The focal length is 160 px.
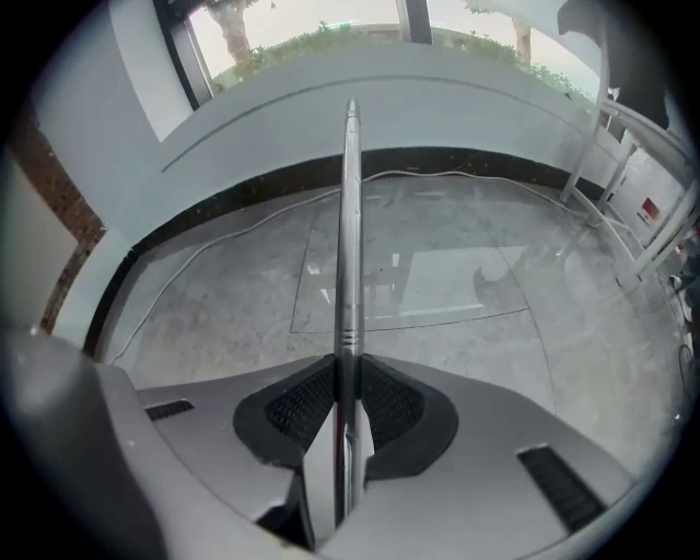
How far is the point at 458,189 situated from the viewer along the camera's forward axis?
0.39 meters

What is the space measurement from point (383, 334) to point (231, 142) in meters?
0.64

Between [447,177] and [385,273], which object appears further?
[447,177]

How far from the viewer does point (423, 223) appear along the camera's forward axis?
0.33 m

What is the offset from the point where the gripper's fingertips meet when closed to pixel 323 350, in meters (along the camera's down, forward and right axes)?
(0.053, 0.116, -0.033)

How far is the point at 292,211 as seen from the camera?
442 mm

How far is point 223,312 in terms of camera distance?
285mm

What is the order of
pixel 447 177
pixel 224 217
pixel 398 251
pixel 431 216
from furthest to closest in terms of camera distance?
pixel 224 217 → pixel 447 177 → pixel 431 216 → pixel 398 251

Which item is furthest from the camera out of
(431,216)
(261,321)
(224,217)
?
(224,217)

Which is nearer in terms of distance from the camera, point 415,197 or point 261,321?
point 261,321

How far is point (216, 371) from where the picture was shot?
0.714 ft

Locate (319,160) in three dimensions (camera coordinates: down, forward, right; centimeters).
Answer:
(-34.3, 42.3, -9.2)

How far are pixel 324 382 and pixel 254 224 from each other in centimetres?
49.9

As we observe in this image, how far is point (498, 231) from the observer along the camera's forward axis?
0.29 metres

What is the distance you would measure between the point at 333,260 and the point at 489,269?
0.951 ft

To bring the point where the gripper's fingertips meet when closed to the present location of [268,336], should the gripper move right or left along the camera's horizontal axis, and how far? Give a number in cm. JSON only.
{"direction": "left", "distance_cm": 12.8}

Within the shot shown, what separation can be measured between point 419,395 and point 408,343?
161mm

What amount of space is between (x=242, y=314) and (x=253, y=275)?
3.60 inches

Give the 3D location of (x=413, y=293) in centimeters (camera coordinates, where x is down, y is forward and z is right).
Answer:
(2.7, 24.8, 9.8)

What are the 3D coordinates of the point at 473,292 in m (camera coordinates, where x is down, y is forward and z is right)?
(0.026, 0.229, 0.196)

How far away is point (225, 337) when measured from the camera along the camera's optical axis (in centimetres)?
25.3

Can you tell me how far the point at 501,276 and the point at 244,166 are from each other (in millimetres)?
723

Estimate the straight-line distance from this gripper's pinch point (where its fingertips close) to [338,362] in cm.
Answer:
0.6

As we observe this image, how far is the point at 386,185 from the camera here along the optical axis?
43.9cm

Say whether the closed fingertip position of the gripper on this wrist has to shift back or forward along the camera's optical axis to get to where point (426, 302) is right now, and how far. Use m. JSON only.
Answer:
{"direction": "forward", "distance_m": 0.129}

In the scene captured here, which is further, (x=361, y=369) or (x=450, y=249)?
(x=450, y=249)

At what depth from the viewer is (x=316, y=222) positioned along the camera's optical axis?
0.39 metres
